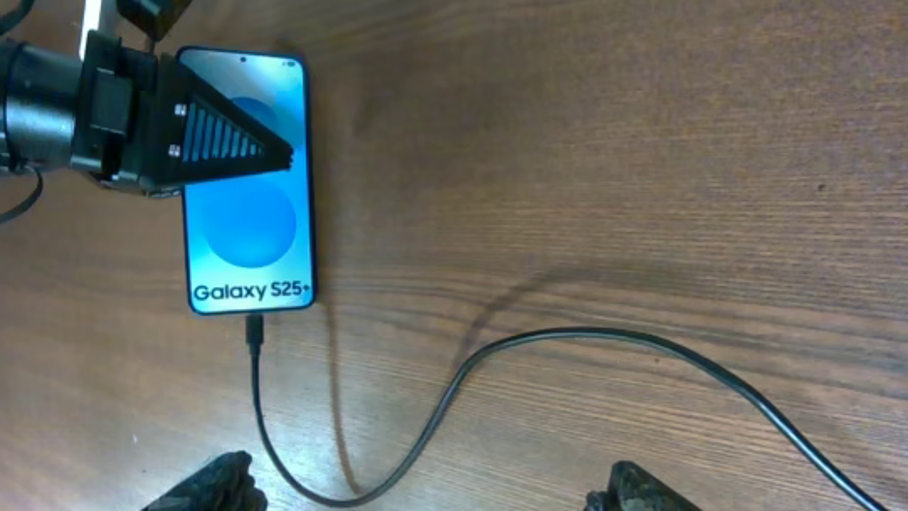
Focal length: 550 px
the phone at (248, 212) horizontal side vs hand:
Left
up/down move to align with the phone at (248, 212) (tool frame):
3 centimeters down
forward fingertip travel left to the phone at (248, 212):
25 centimeters
